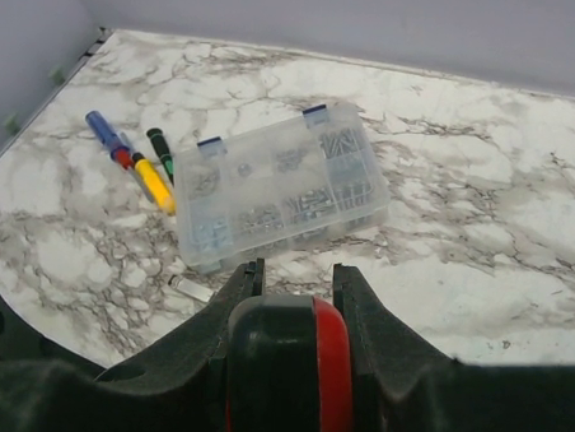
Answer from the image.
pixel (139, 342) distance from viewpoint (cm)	48
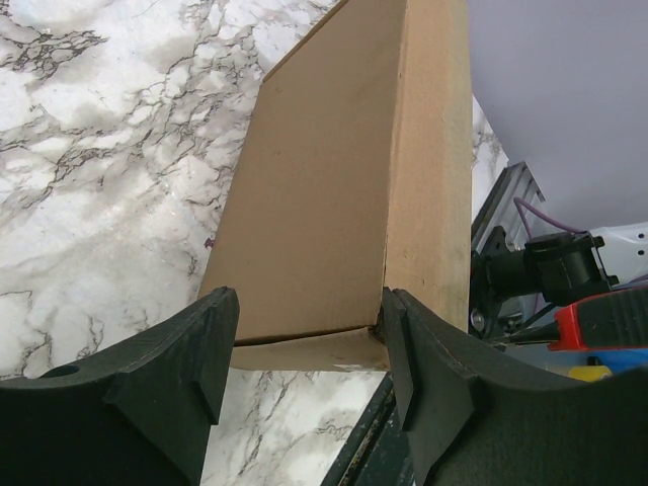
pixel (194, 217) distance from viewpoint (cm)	31
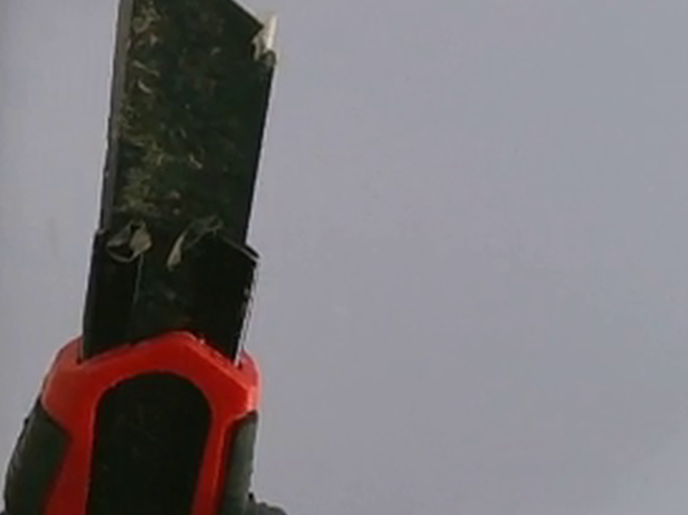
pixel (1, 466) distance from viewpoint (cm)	75
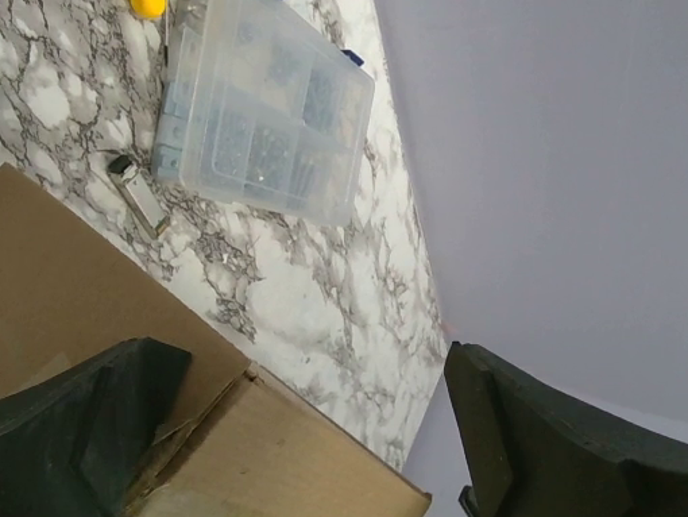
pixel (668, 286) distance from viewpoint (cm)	67
